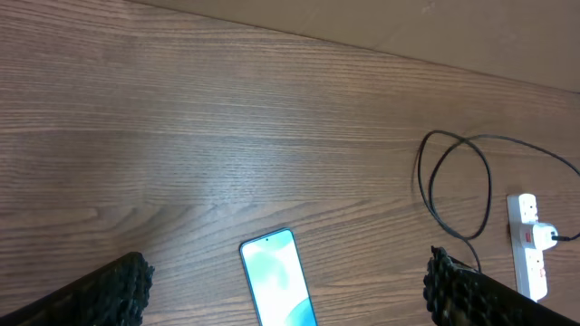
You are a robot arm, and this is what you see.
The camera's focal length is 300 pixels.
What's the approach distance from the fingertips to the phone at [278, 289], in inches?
8.1 in
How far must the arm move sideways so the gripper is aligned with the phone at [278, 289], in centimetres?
left by 1.6 cm
